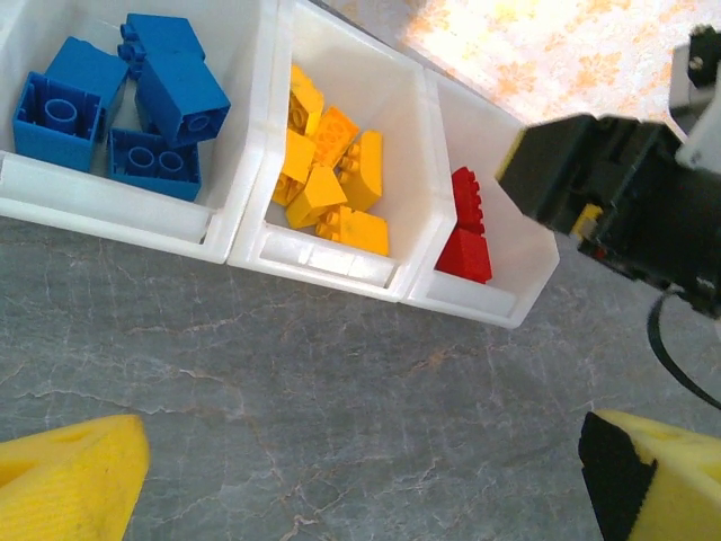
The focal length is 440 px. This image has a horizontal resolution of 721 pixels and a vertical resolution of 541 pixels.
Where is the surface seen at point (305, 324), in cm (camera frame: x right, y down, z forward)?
(-3.2, 3.4, 29.1)

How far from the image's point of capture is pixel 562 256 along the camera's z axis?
505 millimetres

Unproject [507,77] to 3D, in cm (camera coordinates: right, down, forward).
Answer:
(18.7, -23.9, 54.0)

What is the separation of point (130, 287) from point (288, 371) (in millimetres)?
102

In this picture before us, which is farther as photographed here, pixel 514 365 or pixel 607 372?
pixel 607 372

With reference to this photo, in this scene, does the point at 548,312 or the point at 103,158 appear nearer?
the point at 103,158

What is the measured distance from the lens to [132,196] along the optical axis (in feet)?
0.706

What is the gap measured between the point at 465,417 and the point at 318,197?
0.196 metres

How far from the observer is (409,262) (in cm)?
29.0

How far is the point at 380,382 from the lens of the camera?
11.97 inches

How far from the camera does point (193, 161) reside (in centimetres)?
26.4

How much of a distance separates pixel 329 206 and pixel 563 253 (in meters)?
0.332

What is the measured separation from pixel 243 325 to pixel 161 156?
109 mm

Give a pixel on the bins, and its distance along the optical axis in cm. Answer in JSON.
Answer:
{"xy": [327, 264], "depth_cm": 27.0}

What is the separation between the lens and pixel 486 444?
0.333 m

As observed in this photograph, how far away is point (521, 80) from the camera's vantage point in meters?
0.544

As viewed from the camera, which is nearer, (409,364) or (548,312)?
(409,364)

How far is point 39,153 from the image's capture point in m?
0.213
